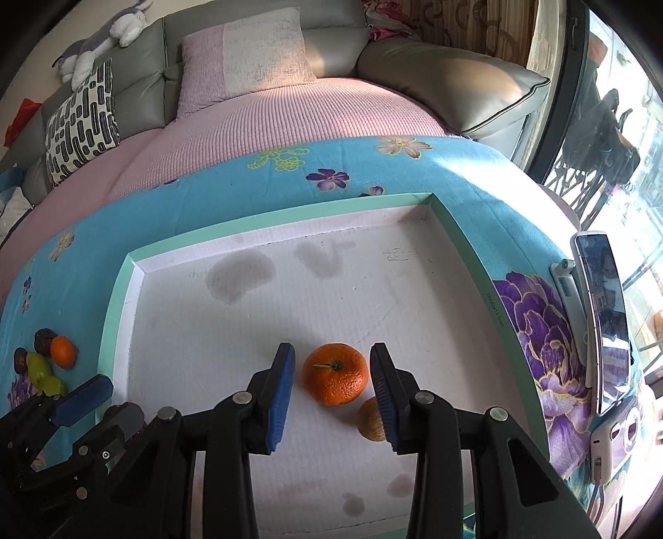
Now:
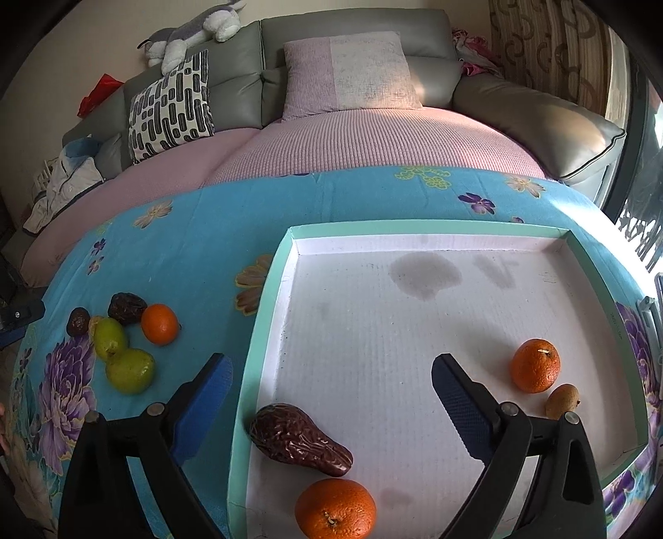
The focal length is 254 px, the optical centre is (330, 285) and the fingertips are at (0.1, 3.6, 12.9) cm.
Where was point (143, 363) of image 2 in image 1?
[56, 386]
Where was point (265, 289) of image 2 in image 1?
[108, 315]
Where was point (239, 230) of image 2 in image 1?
[114, 253]
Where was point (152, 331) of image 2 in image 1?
[58, 359]
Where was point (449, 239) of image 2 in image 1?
[266, 232]
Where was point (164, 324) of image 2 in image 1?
[64, 352]
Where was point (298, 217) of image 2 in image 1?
[153, 231]
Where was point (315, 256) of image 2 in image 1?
[155, 272]
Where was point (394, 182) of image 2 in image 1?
[244, 173]
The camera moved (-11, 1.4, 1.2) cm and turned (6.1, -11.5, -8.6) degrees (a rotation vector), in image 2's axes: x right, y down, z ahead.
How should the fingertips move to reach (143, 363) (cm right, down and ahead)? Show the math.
In image 1: (56, 386)
Lens distortion: too large to triangulate
Depth by eye ≈ 14.9 cm
Right of the camera ≈ -14.2 cm
Down from the camera ≈ 5.9 cm
From the fingertips = (right, down, depth) - fingertips = (-14.2, 5.9, 14.9) - (0.1, 3.6, 12.9) = (-14.3, 2.3, 2.0) cm
Between the fingers? no
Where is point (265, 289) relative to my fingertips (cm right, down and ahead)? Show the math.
In image 1: (108, 315)
Lens distortion: too large to triangulate
Depth by eye ≈ 16.7 cm
Right of the camera = (x - centre x) * depth / focal length = (265 - 330) * 16.7 / 254 = -4.3 cm
Down from the camera = (y - centre y) * depth / focal length = (289 - 285) * 16.7 / 254 = 0.3 cm
From the fingertips = (right, down, depth) - fingertips = (-4.3, 0.3, 16.7) - (0.1, 3.6, 12.9) = (-4.4, -3.3, 3.8) cm
Between the fingers? no
